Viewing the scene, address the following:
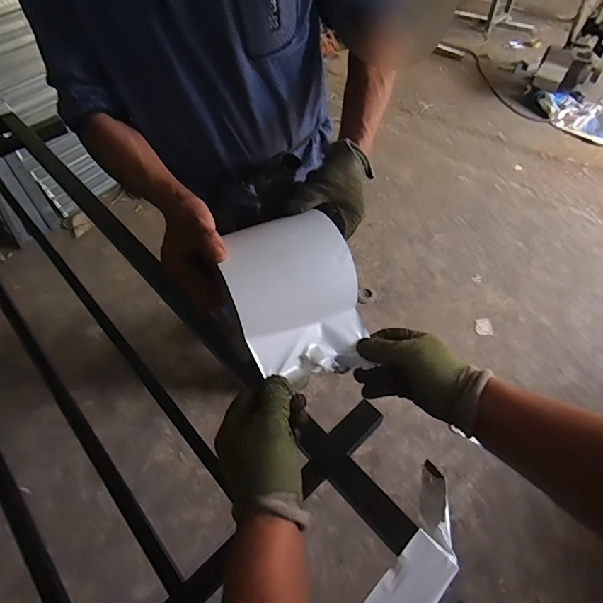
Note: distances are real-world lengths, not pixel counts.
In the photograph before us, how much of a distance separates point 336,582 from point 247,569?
3.352 feet

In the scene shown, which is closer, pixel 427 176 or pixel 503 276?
pixel 503 276

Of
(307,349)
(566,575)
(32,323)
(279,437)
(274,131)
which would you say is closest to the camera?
(279,437)

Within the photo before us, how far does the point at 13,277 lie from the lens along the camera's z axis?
5.851 ft

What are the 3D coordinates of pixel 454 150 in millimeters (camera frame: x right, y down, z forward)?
(853, -841, 2277)

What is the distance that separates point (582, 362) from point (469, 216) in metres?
0.817

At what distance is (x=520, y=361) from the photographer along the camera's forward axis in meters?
1.557

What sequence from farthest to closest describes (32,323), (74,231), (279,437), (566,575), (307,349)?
(74,231) → (32,323) → (566,575) → (307,349) → (279,437)

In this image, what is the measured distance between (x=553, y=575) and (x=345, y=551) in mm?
598

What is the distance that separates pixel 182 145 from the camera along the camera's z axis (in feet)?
2.096

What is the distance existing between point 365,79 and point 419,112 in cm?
214.7

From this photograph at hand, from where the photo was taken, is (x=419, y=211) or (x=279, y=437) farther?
(x=419, y=211)

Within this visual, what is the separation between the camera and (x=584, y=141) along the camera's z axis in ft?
7.619

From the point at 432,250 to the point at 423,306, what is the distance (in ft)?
1.094

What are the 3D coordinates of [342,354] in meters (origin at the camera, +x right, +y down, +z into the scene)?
(0.050, 0.064, 0.498)

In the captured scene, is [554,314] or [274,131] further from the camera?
[554,314]

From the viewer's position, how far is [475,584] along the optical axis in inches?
45.89

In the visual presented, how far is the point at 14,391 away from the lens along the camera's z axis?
1.385 meters

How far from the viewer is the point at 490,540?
48.85 inches

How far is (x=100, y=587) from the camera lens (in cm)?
117.8

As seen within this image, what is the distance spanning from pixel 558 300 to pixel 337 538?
1.292 m

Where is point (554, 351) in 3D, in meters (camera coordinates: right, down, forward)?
(0.979, 0.193, 1.583)

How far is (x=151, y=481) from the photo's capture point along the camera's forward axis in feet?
4.308
